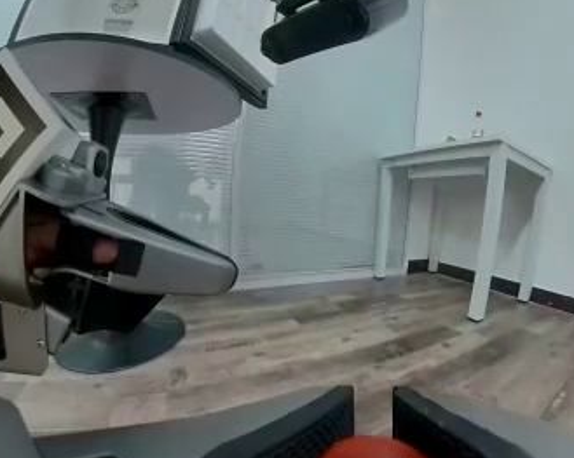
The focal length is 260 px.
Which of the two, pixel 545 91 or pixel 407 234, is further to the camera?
pixel 407 234

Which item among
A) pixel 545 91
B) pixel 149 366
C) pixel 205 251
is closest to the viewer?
pixel 205 251

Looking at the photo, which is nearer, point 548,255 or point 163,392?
point 163,392

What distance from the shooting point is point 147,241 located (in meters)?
0.147

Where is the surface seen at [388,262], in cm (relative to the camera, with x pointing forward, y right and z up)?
(157.4, 63.2, -20.7)

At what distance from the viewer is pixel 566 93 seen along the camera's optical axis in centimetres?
75.9

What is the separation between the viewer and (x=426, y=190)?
1.593 meters

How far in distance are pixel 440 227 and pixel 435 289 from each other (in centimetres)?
55.7

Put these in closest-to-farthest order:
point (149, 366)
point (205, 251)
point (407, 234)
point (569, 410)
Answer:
point (205, 251), point (569, 410), point (149, 366), point (407, 234)

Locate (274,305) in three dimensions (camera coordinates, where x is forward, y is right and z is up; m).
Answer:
(1.090, -0.059, -0.315)

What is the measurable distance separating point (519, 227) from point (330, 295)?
42.46 inches

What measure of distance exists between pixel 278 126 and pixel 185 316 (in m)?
0.939

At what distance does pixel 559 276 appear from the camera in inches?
32.00

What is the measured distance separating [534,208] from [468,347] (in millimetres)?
880

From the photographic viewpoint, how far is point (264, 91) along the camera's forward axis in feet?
2.855

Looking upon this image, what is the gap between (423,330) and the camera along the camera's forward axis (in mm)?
797

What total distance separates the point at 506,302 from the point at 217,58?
1.543 meters

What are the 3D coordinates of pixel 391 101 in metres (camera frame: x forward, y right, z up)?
(1.461, 0.591, 0.799)

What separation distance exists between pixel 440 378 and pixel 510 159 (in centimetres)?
84.8

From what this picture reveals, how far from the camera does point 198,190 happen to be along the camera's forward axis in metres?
1.242

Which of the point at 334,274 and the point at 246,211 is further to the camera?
the point at 334,274

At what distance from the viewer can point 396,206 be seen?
5.077 ft

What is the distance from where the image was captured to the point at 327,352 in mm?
711
